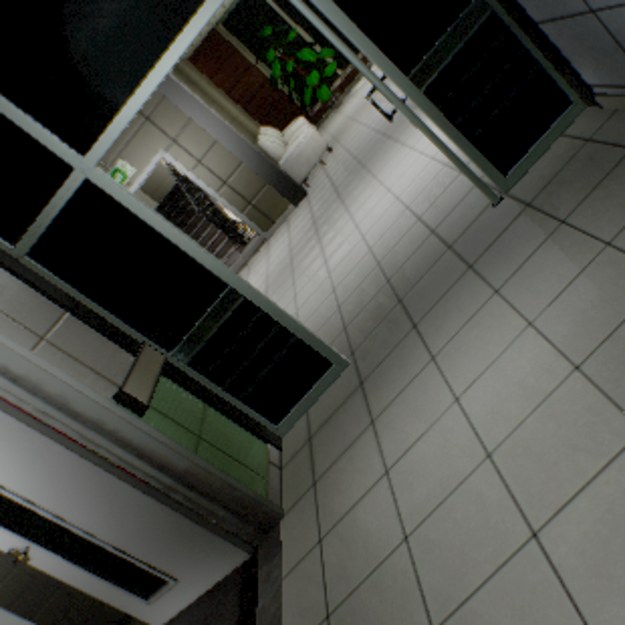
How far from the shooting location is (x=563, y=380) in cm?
245

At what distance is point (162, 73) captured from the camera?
3790mm

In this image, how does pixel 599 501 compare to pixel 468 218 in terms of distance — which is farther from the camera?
pixel 468 218

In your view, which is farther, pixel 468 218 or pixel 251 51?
pixel 251 51

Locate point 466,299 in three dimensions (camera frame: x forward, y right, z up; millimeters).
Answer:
(3604, 901, 71)

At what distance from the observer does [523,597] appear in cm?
194

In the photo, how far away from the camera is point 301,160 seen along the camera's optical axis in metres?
11.2

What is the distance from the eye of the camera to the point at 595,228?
9.69 feet

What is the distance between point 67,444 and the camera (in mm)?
3480

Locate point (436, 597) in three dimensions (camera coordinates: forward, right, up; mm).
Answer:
(2273, 461, -1039)

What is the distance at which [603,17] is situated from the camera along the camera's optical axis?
113 inches

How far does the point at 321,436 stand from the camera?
405cm

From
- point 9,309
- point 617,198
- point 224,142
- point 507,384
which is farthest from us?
point 224,142

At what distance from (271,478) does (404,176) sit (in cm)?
367

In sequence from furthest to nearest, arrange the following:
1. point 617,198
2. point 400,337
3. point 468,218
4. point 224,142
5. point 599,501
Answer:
point 224,142 > point 468,218 > point 400,337 > point 617,198 > point 599,501

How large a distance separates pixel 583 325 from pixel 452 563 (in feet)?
3.59

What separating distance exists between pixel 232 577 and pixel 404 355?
1631mm

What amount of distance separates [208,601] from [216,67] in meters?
14.4

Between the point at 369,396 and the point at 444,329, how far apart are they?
0.62 metres

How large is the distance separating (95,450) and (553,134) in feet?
10.8

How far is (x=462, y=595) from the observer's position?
7.12 ft

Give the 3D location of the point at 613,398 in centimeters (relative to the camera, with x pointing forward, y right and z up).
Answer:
(216, 108, -31)

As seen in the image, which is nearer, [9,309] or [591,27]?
[591,27]
